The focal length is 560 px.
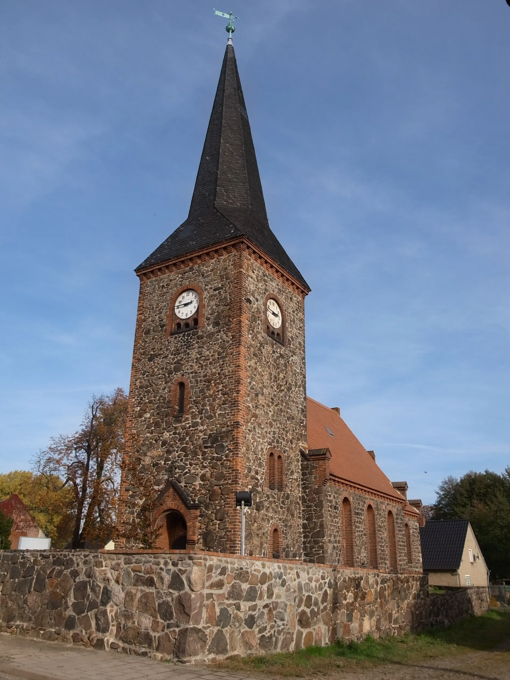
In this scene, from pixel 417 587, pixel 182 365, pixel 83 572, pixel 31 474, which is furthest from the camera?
pixel 31 474

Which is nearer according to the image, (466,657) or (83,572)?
(83,572)

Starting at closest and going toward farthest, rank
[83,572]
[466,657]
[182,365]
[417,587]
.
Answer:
1. [83,572]
2. [466,657]
3. [417,587]
4. [182,365]

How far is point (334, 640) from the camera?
12218 mm

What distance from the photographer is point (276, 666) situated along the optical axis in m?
9.43

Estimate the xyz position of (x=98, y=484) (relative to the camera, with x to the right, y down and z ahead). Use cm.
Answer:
(-854, 789, 3055)

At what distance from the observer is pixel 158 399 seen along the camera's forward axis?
19823 mm

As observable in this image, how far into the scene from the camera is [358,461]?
27238 mm

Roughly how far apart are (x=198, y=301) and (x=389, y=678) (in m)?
13.6

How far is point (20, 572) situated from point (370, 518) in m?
16.9

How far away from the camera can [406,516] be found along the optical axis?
98.6ft

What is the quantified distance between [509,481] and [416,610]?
159ft

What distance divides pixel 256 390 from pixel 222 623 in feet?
32.3

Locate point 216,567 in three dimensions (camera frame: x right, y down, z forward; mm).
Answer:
(-666, 3955, 9735)

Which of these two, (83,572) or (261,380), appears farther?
(261,380)

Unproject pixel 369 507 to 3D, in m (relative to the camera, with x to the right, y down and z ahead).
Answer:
(5.14, 7.51, 25.09)

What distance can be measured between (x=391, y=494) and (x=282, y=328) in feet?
37.1

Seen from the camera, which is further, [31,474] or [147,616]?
[31,474]

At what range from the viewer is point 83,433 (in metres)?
35.3

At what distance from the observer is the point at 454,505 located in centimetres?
6272

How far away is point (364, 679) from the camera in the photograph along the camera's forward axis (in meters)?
9.50

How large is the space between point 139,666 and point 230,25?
3011 cm

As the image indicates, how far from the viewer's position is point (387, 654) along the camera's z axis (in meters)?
12.0
